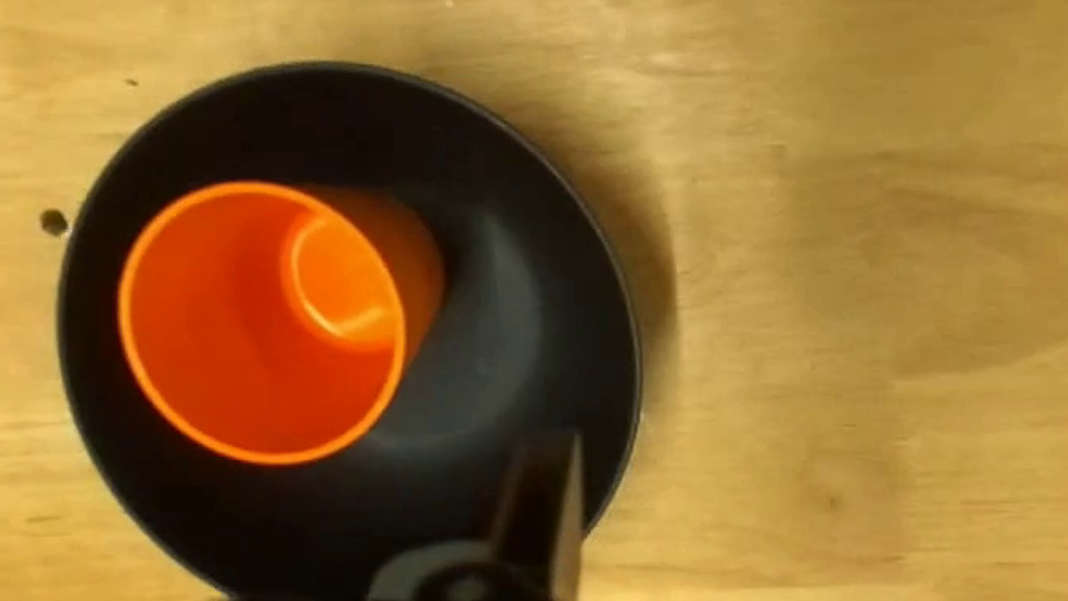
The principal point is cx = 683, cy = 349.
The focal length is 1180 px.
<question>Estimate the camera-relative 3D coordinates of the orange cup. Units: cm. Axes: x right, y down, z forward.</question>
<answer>[-13.6, -2.4, 39.9]</answer>
